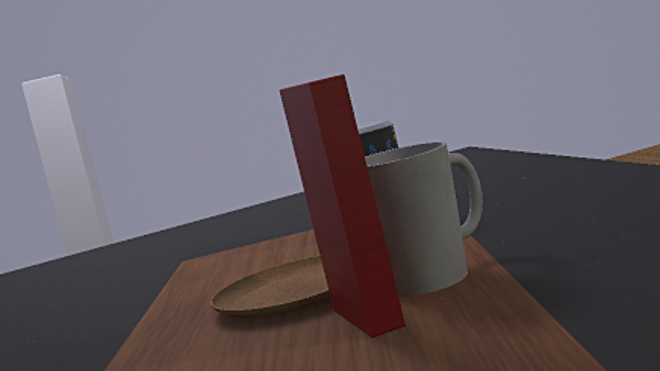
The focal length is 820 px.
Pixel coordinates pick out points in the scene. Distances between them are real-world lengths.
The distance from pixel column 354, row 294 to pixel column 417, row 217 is 3 inches.
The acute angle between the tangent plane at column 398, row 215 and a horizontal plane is 86 deg.
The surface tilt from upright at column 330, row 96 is 0 deg.
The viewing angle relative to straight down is 82 deg.
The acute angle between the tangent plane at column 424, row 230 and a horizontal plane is 86 deg.
